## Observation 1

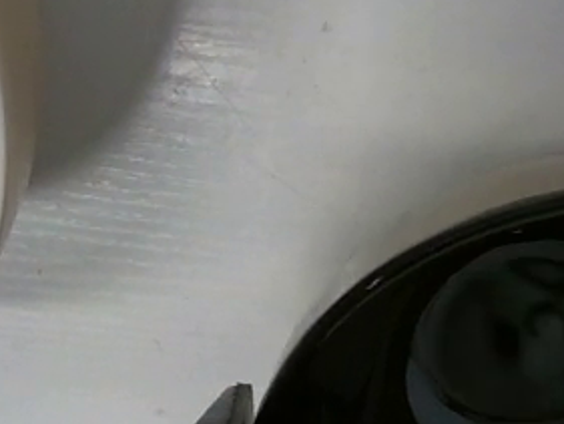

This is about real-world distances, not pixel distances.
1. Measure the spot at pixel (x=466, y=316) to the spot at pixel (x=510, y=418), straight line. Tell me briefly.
I get 2.7 centimeters.
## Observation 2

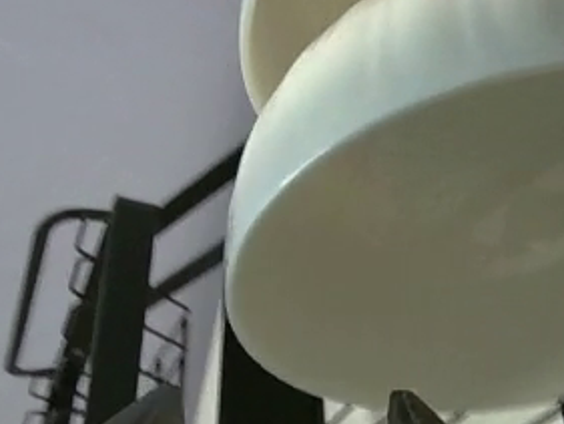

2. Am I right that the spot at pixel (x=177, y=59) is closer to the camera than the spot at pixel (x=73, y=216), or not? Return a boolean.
False
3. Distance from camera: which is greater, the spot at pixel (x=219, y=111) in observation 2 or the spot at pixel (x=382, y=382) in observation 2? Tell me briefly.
the spot at pixel (x=219, y=111) in observation 2
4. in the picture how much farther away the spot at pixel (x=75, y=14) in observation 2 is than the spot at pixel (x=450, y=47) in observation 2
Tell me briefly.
Around 55.2 centimeters deeper.
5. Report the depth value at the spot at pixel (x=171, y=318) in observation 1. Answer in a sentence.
The camera is 17.8 centimeters from the spot at pixel (x=171, y=318) in observation 1.
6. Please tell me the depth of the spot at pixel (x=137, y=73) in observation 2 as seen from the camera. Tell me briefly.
It's roughly 67.9 centimeters from the lens.
